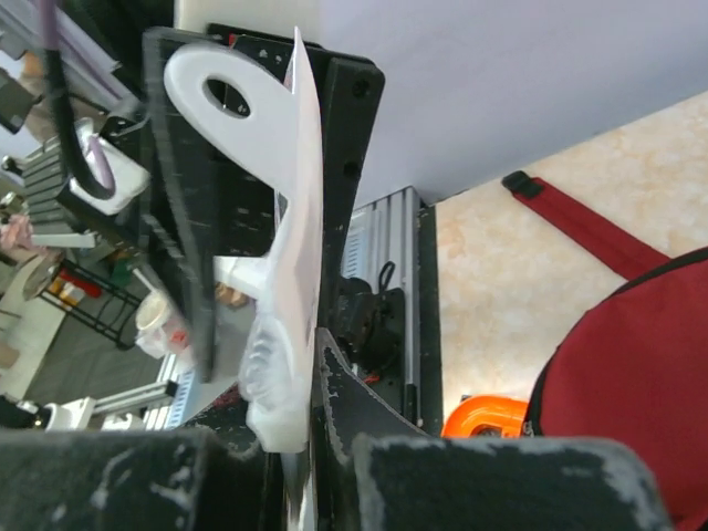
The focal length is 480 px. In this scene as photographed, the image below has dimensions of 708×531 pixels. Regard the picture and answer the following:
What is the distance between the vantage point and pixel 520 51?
63.4 centimetres

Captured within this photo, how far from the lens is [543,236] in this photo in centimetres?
62.0

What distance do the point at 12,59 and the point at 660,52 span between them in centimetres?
86.1

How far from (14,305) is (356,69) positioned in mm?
4710

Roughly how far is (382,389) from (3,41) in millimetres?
701

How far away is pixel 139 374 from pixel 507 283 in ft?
8.58

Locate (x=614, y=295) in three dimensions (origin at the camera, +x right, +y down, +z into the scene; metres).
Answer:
(0.220, 0.026, 0.421)

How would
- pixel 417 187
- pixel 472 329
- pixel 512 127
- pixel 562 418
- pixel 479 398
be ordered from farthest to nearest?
pixel 417 187 → pixel 512 127 → pixel 472 329 → pixel 479 398 → pixel 562 418

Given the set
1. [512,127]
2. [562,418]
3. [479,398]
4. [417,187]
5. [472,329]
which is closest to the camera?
[562,418]

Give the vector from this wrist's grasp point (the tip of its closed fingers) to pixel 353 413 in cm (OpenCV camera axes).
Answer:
(1.5, 0.4, -6.7)

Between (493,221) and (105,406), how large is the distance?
0.88 m

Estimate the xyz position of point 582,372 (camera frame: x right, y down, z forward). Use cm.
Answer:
(18.5, 8.7, 40.1)

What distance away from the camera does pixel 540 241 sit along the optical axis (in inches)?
24.37

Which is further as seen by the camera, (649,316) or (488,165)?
(488,165)

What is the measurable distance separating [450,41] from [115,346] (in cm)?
312.8

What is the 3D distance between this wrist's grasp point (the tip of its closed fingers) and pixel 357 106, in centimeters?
9.6

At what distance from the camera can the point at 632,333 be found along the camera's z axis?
39.7cm

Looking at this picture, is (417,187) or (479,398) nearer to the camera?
(479,398)

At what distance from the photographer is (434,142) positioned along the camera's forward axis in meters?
0.76

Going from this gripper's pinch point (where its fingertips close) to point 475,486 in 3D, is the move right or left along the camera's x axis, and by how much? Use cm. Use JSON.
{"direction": "right", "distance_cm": 2.3}

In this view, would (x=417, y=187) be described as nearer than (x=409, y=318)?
No

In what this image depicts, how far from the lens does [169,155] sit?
0.17 meters

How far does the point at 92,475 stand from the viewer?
1.19 inches

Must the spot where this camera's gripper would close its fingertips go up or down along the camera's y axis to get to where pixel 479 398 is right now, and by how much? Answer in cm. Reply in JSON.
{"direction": "down", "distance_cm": 12.0}

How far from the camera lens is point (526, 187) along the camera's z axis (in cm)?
66.8

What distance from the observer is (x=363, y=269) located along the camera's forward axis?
0.79 metres

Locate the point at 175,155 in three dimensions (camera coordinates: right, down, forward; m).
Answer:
(-0.064, -0.039, 0.167)
